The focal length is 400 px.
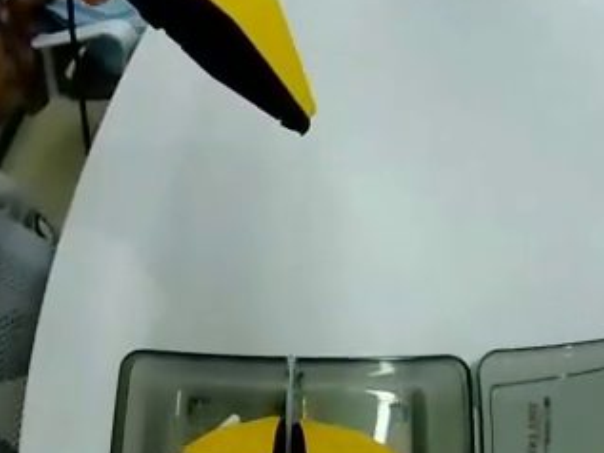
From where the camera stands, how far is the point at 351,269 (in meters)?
0.184

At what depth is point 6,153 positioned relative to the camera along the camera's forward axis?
1255 millimetres

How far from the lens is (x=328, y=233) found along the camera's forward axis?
19.4 cm

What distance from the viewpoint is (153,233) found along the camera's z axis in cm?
19.8

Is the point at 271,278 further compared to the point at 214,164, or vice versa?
the point at 214,164

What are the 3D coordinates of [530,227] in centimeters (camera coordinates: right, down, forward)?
(12.2, 0.0, 19.0)

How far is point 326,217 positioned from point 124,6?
2.451 ft

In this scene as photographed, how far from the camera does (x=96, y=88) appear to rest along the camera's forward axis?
2.711 ft

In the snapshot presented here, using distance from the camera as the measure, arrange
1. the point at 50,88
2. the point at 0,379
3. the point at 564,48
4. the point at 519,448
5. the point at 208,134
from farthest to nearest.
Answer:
1. the point at 50,88
2. the point at 564,48
3. the point at 208,134
4. the point at 0,379
5. the point at 519,448

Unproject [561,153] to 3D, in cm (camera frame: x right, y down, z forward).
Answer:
(16.6, -4.8, 21.7)

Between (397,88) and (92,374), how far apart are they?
240 millimetres

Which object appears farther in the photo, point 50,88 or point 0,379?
point 50,88

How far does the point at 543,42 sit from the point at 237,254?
0.317 m

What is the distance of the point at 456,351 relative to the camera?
0.161 meters

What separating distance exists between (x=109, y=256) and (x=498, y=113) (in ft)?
0.815

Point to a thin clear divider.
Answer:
(288,389)

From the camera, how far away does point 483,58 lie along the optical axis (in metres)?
0.266

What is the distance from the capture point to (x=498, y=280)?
17.7 cm
